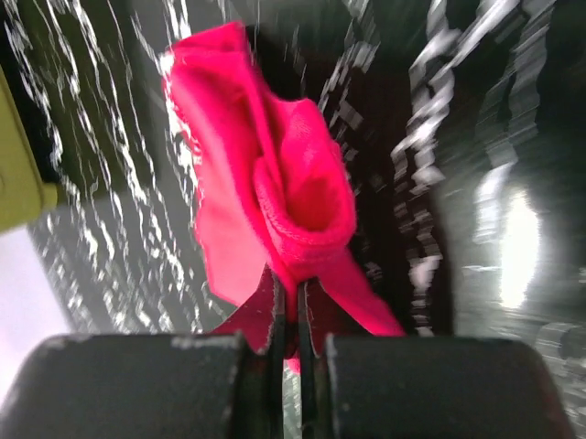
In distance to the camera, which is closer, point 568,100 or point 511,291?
point 568,100

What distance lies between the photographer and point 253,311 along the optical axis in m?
0.09

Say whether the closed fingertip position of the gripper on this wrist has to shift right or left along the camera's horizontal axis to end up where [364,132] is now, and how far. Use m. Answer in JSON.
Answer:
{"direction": "right", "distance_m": 0.047}

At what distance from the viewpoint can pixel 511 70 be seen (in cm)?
18.1

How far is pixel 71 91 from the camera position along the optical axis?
0.40 metres

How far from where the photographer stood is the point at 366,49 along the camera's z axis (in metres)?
0.21

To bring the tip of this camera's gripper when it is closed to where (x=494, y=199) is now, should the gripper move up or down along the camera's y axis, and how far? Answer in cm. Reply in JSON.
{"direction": "up", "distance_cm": 3.3}

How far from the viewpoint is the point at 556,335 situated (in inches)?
8.59

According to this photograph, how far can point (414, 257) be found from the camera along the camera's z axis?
0.25 m

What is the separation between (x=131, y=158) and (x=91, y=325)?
44.1 centimetres

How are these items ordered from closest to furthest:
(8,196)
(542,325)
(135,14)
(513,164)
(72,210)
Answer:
1. (513,164)
2. (542,325)
3. (135,14)
4. (8,196)
5. (72,210)

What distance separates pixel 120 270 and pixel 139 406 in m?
0.54

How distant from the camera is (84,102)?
399 millimetres

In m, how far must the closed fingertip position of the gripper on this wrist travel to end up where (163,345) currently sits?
0.12

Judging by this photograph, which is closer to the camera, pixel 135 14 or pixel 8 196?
pixel 135 14

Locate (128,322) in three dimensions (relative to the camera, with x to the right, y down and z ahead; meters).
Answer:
(-0.270, 0.159, 0.572)

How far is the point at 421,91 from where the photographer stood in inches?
8.15

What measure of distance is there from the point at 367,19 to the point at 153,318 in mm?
471

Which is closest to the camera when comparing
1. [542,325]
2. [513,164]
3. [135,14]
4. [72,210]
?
[513,164]

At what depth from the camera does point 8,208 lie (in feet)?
1.55

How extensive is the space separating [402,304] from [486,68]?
168 mm

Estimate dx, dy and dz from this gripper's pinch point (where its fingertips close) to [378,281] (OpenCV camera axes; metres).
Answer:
(0.065, 0.025, 0.126)

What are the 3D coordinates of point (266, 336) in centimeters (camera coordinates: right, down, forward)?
(-0.6, 2.4, 7.5)

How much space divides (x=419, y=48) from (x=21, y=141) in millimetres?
514

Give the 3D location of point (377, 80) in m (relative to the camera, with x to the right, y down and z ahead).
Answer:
(0.050, -0.087, 0.219)

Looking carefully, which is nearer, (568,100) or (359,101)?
(568,100)

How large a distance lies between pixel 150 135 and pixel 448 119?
0.28 m
